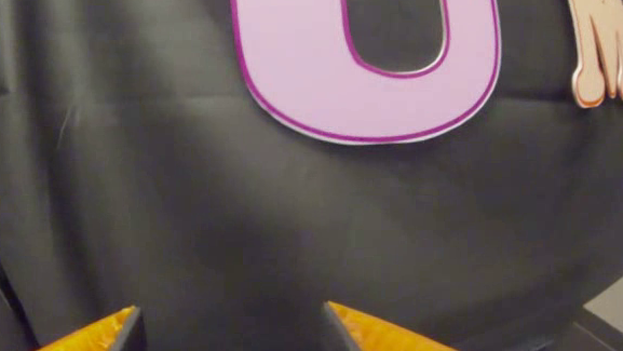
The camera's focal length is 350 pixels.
| real distance the point at (37, 302) to the point at (378, 57) | 0.428 metres |
| estimated depth of the point at (252, 254) | 0.330 metres |
| depth reading for the point at (193, 116) | 0.290 metres |
| the point at (138, 150) → the point at (58, 259) length | 0.142 metres |
| depth of the point at (150, 309) | 0.319 metres |
